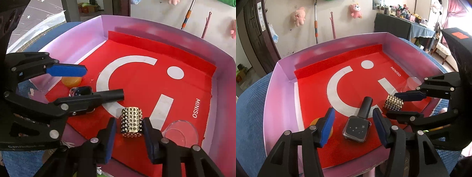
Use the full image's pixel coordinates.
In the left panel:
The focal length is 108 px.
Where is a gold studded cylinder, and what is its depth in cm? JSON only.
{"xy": [131, 121], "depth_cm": 11.3}
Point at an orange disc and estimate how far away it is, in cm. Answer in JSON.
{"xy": [71, 81], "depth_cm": 15.6}
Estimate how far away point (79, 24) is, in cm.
18.2
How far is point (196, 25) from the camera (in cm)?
82.2
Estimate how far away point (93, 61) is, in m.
0.207
